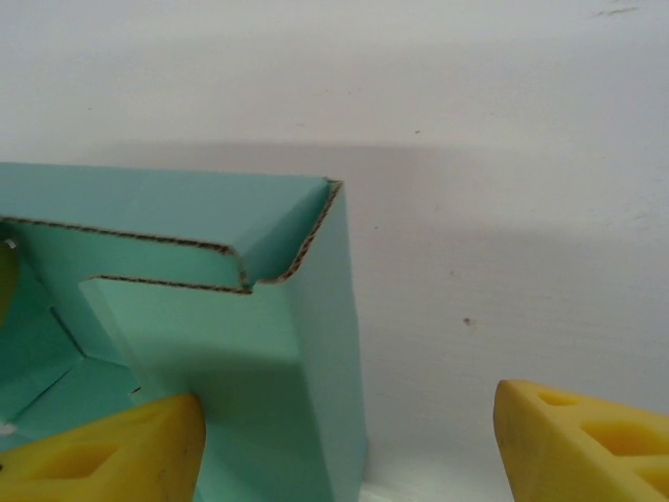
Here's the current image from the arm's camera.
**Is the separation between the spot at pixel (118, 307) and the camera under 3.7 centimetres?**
No

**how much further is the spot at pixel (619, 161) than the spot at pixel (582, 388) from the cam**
2.7 centimetres

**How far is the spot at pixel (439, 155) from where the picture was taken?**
18.6 centimetres

